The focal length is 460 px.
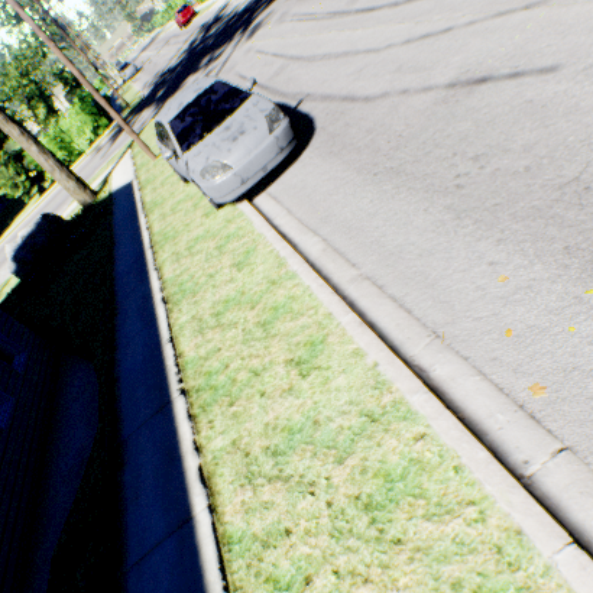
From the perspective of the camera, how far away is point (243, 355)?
17.1 ft

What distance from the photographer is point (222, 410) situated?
476 cm

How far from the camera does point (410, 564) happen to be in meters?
2.71

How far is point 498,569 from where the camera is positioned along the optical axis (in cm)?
247

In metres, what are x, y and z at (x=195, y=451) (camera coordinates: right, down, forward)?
(-1.04, 1.61, 4.55)

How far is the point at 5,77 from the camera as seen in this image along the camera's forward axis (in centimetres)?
3775

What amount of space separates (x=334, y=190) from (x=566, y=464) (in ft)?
15.9

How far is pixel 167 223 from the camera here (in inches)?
405

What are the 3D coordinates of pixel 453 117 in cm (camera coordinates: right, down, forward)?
(190, -216, 618)

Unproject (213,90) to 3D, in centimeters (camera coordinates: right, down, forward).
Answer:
(-161, -382, 907)

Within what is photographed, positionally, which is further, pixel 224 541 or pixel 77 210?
pixel 77 210

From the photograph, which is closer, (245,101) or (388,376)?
(388,376)

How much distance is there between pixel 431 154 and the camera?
592 centimetres

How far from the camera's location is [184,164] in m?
8.54

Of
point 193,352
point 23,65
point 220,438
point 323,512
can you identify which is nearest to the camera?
point 323,512

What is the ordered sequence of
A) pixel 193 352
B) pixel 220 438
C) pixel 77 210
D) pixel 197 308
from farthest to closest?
1. pixel 77 210
2. pixel 197 308
3. pixel 193 352
4. pixel 220 438

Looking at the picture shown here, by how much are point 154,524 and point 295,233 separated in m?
4.17

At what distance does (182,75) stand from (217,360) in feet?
82.8

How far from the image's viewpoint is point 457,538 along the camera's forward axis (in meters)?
2.68

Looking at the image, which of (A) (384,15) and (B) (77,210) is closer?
(A) (384,15)

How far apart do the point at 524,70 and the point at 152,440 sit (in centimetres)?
610

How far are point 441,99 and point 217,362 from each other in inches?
181

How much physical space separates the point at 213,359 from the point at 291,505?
7.96ft
